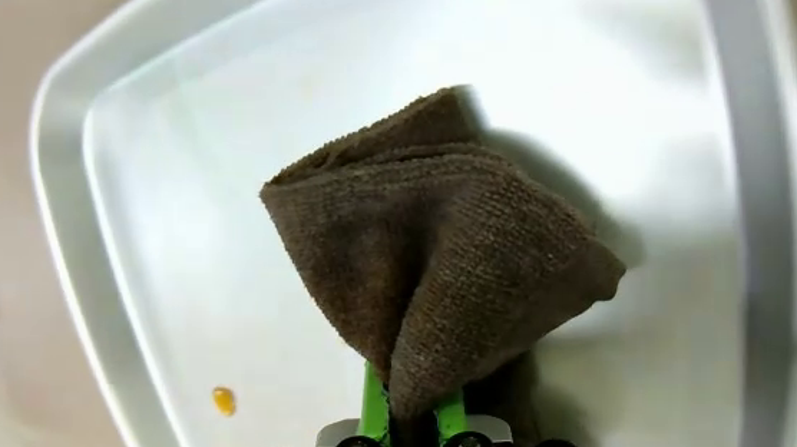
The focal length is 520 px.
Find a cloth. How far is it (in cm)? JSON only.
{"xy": [436, 252], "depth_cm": 11.7}
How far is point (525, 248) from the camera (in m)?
0.110
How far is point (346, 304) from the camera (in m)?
0.126
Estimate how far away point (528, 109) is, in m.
0.135
